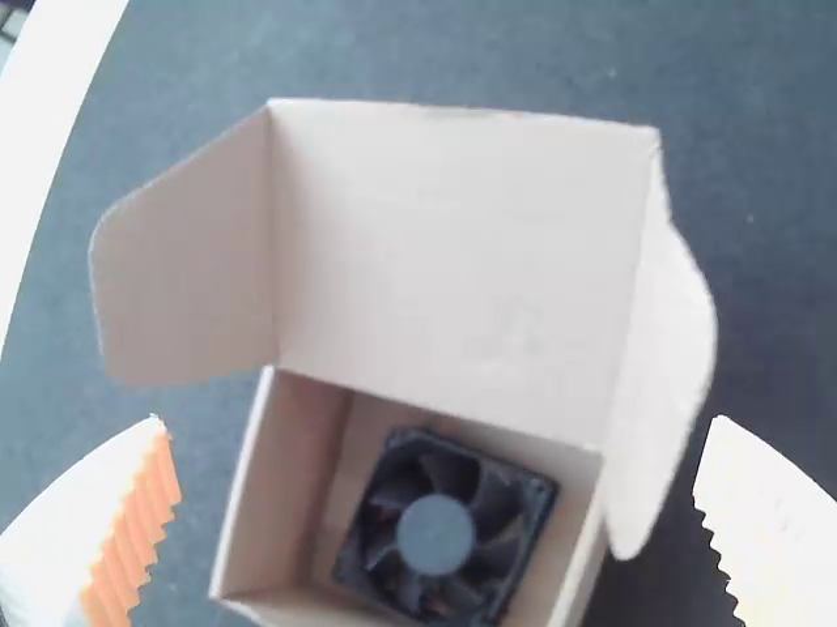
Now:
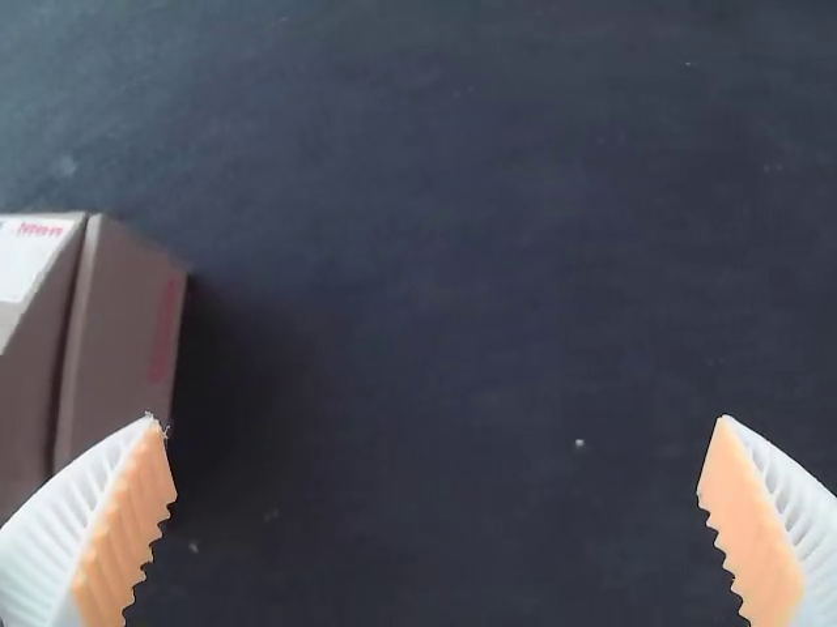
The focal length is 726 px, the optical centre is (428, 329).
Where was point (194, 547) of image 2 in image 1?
out of view
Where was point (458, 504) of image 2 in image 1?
out of view
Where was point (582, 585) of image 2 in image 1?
out of view
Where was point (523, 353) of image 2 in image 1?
out of view
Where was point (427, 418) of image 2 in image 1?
out of view
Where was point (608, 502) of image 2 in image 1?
out of view
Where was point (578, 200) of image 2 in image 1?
out of view
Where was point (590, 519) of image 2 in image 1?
out of view
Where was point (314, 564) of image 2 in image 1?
out of view
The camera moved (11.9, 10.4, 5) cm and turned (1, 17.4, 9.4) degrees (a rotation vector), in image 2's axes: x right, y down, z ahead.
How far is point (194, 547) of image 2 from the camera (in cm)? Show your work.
Same point in image 1: out of view, so can't triangulate
Estimated depth ≈ 30.2 cm
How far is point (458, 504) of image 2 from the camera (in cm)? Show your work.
Same point in image 1: out of view, so can't triangulate
Estimated depth ≈ 29.7 cm
